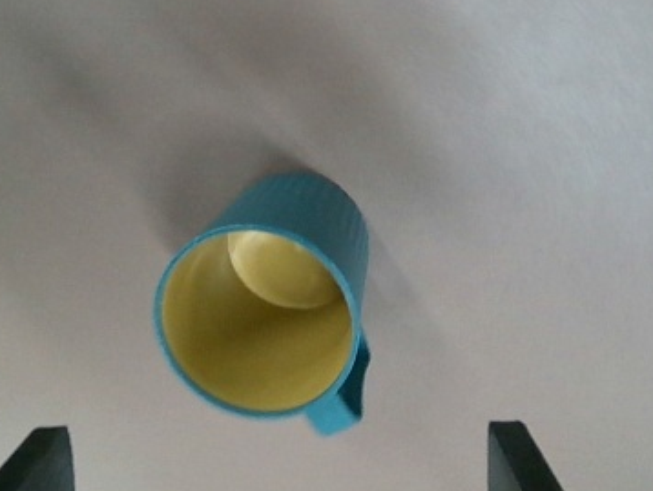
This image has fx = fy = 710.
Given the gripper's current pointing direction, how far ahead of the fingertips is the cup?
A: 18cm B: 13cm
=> A
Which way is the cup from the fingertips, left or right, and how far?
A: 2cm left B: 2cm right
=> A
